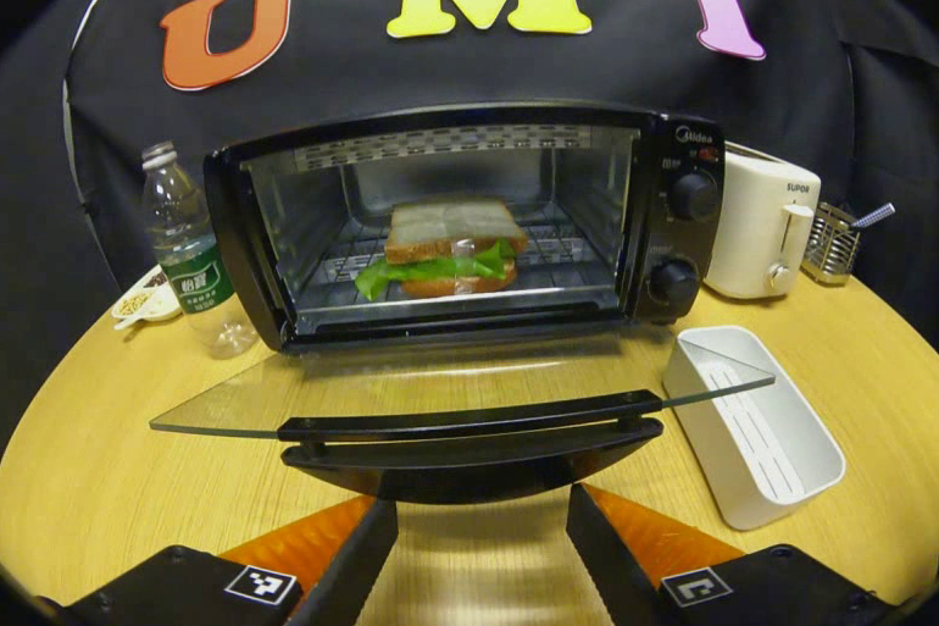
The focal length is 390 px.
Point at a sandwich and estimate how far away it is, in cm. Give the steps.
Position in the image: (454, 237)
Edge pixels: (384, 253), (527, 240)
Size in the image = sqrt((527 - 384)^2 + (253 - 240)^2) = 144 px
Actual size ≈ 9.7 cm
Distance = focal length * actual size / size in the image = 390 * 9.7 / 144 = 26.3 cm
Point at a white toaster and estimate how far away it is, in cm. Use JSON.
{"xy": [768, 188], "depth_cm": 24.3}
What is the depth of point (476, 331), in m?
0.267
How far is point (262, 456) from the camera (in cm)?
20.8
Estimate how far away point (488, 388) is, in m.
0.256
